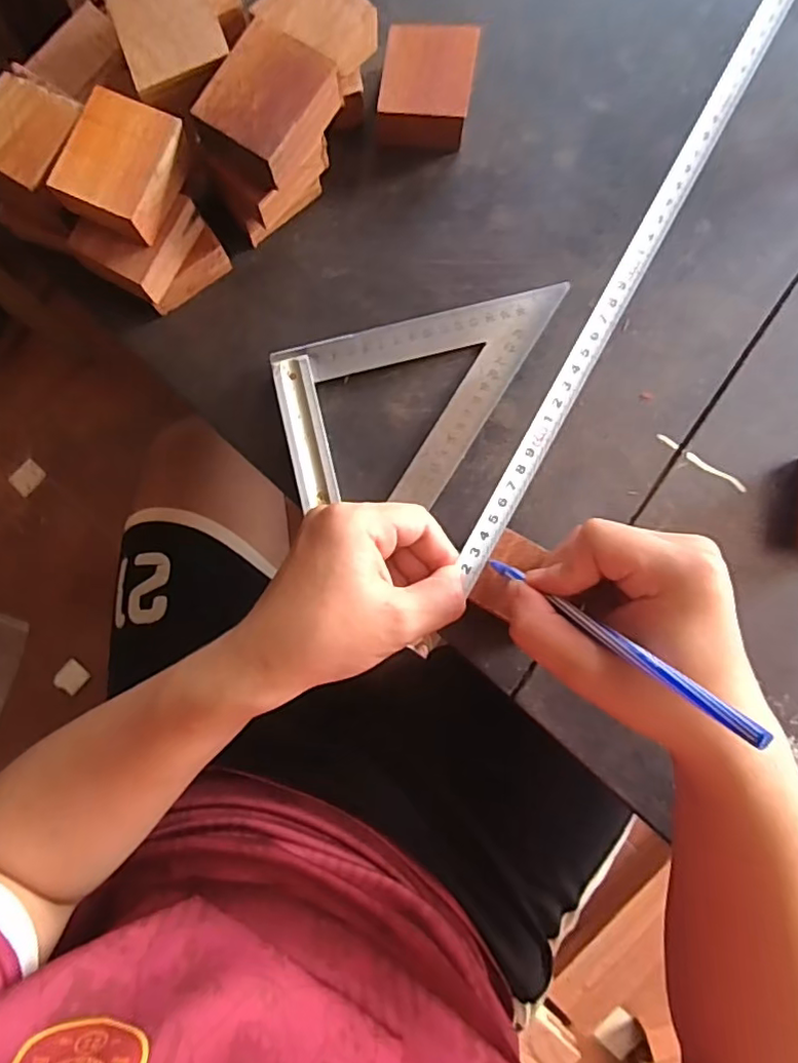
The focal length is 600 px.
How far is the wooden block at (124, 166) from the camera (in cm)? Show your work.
Endpoints: (154, 107), (97, 223)
True span ≈ 7.2 cm
Apparent span = √((154 - 97)² + (223 - 107)²) = 129 px
Depth = focal length × true span / apparent span = 600 × 7.2 / 129 = 33.5 cm
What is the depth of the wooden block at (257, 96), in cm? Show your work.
Endpoints: (312, 47), (227, 166)
True span ≈ 8.0 cm
Apparent span = √((312 - 227)² + (166 - 47)²) = 146 px
Depth = focal length × true span / apparent span = 600 × 8.0 / 146 = 32.9 cm
